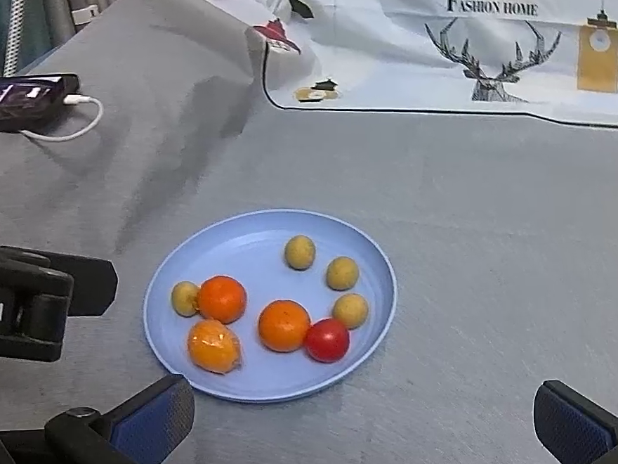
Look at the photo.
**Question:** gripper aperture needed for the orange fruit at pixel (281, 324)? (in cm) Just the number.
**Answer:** 3.6

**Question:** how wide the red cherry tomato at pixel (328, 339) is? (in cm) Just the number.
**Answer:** 3.2

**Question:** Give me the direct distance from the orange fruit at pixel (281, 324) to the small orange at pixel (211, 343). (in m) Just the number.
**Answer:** 0.052

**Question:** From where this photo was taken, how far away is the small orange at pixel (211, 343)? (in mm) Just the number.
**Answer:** 354

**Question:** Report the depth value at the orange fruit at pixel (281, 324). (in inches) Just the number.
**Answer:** 14.5

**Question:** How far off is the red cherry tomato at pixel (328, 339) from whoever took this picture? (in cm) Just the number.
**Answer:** 36.3

